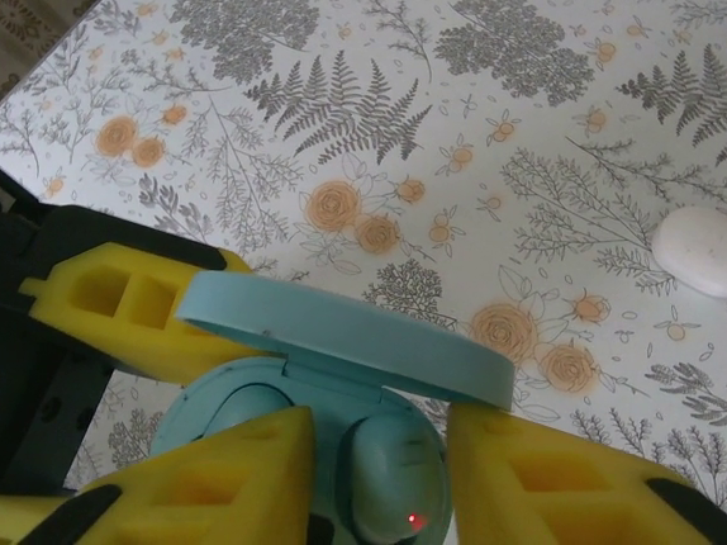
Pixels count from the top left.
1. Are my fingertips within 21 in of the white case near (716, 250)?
Yes
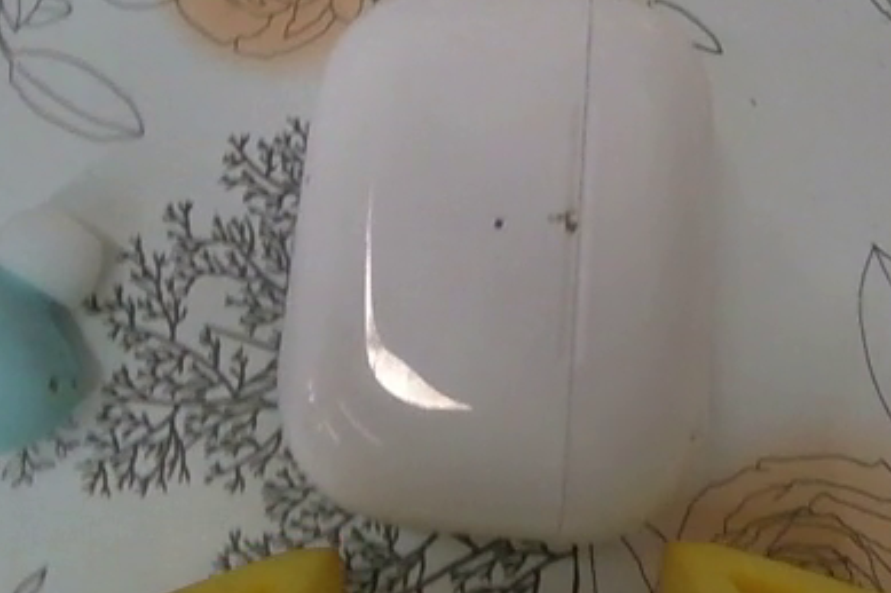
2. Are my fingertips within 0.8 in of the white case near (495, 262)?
No
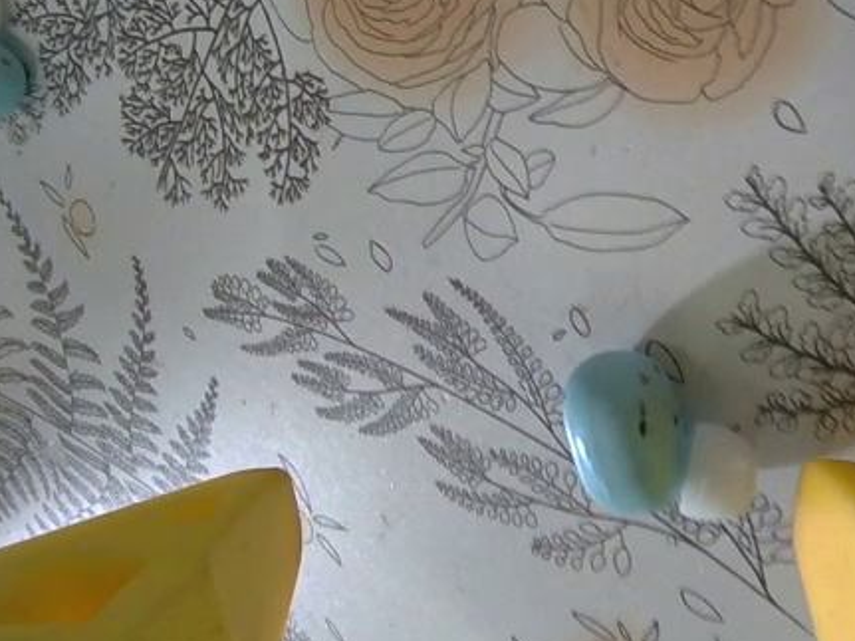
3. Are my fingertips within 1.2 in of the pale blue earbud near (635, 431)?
Yes
